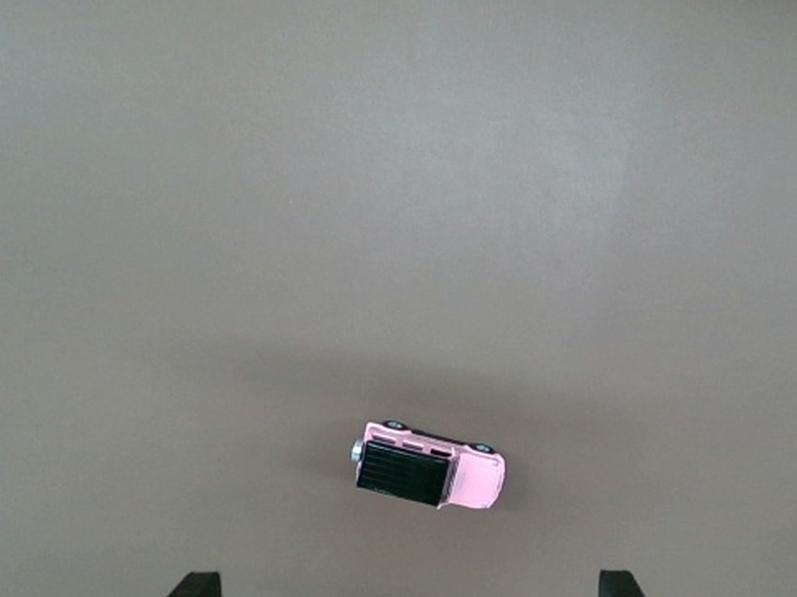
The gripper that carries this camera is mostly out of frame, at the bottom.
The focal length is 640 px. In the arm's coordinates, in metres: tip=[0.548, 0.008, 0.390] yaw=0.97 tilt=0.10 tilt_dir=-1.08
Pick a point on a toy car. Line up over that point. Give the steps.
Toy car: pixel (401, 460)
Spot straight below the gripper: (462, 332)
Gap right in the picture: about -0.049 m
Gap up in the picture: about -0.097 m
Picture right, in the arm's axes = (cos(yaw), sin(yaw)) = (cos(0.97), sin(0.97)) = (0.565, 0.825)
Picture up, in the arm's axes = (-sin(yaw), cos(yaw)) = (-0.825, 0.565)
Move = gap right * picture right + gap up * picture up = -0.049 * (0.565, 0.825) + (-0.097) * (-0.825, 0.565) = (0.052, -0.095) m
Goal = tip + move = (0.548, 0.008) + (0.052, -0.095) = (0.600, -0.087) m
Distance to move = sqrt(0.052^2 + (-0.095)^2) = 0.108 m
Lined up before the move (within 0.02 m)? 0.108 >= 0.02, so no
